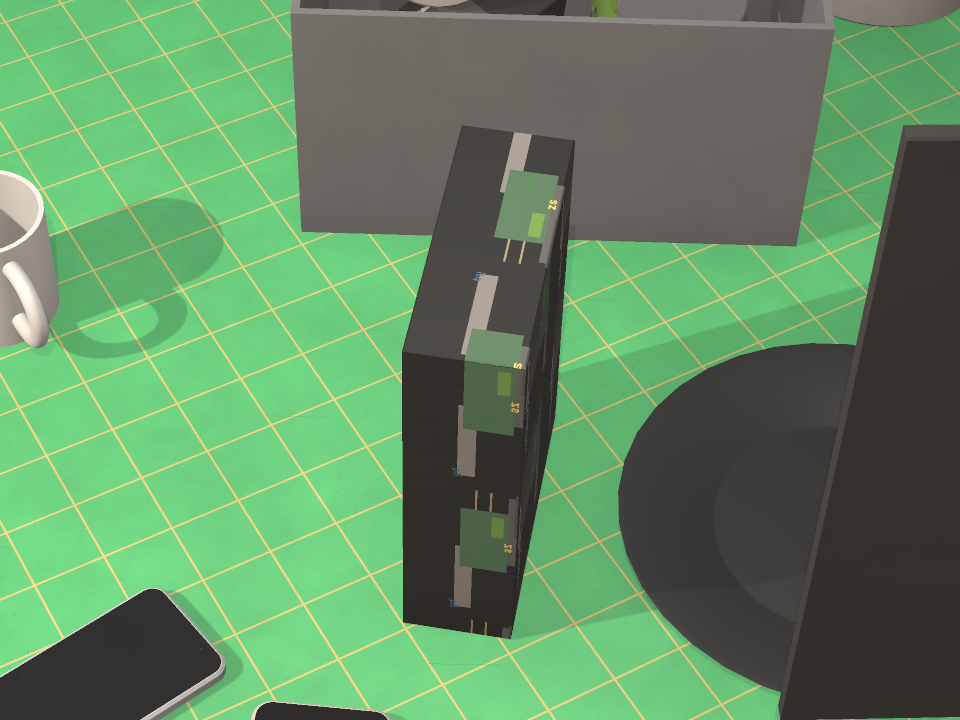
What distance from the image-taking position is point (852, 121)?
146.5 cm

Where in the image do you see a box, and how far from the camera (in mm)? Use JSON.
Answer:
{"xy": [483, 379], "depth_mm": 1044}

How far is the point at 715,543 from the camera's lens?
1.232 meters

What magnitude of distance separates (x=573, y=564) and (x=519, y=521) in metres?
0.104

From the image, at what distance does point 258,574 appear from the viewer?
121.7cm

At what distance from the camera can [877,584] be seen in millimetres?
963

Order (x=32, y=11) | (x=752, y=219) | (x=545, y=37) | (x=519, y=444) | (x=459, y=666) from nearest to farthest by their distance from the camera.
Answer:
(x=519, y=444), (x=459, y=666), (x=545, y=37), (x=752, y=219), (x=32, y=11)

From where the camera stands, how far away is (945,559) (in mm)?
951

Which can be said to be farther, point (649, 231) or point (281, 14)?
point (281, 14)

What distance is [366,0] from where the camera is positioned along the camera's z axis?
4.931 ft

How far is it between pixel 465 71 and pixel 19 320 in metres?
0.290

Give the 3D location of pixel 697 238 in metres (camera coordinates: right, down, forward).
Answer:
(0.132, -0.073, 1.385)

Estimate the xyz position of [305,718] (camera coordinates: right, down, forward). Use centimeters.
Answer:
(-8.7, 18.0, 114.8)

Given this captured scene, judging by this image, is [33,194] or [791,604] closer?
[791,604]

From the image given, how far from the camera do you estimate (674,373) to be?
4.325 feet

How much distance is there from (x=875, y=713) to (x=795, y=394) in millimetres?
295

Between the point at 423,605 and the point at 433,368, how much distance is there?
0.608 feet

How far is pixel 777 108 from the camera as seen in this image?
51.42 inches
